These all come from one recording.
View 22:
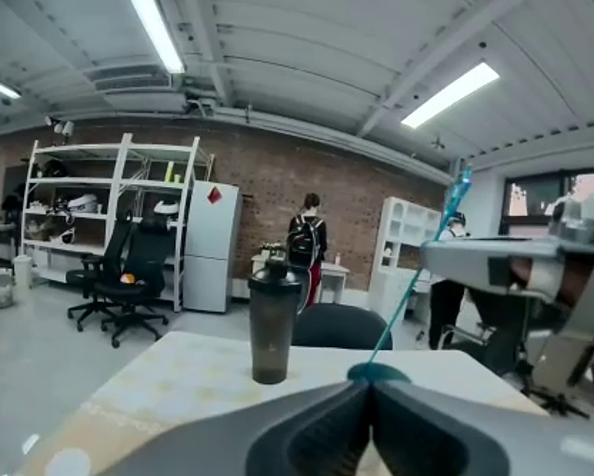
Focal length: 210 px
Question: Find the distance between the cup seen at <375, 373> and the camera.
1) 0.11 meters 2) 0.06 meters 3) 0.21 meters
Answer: 3

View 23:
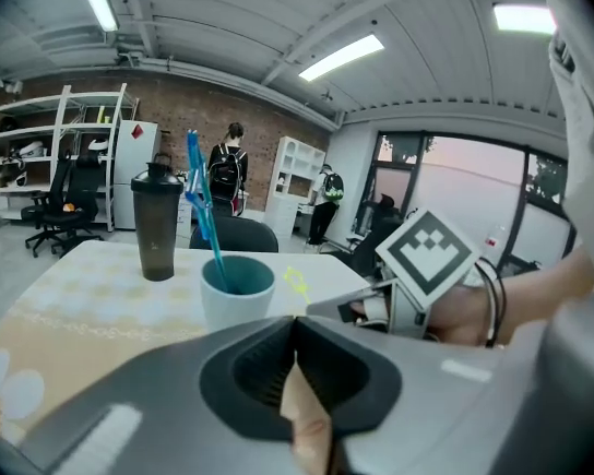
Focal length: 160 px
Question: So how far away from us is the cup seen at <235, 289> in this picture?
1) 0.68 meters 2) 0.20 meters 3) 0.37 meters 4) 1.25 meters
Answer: 2

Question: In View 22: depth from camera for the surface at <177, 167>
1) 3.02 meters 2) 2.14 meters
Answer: 1

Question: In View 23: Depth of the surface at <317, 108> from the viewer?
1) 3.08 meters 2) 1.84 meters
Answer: 1

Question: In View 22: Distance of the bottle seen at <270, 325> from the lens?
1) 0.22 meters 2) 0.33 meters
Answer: 2

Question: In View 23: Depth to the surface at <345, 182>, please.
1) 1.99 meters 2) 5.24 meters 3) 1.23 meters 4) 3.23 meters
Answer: 4

